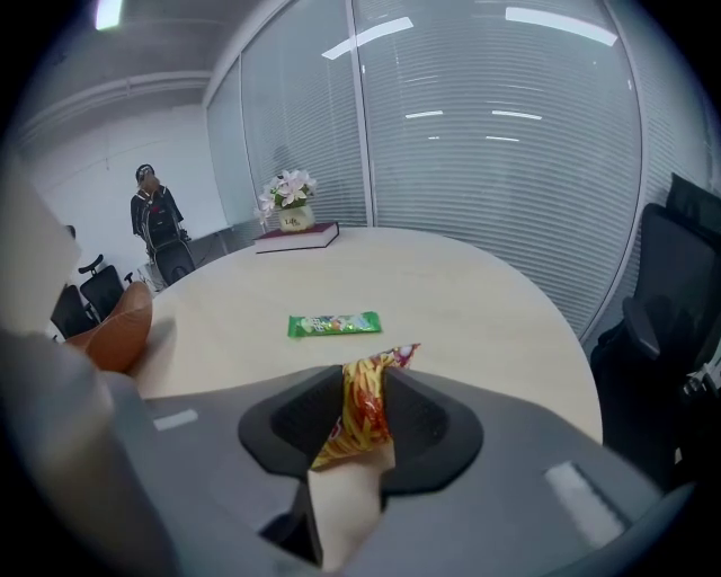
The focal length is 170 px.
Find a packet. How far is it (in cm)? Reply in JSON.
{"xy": [366, 321], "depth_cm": 19.5}
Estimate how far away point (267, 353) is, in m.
0.17
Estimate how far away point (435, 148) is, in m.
0.47
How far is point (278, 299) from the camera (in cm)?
26.7
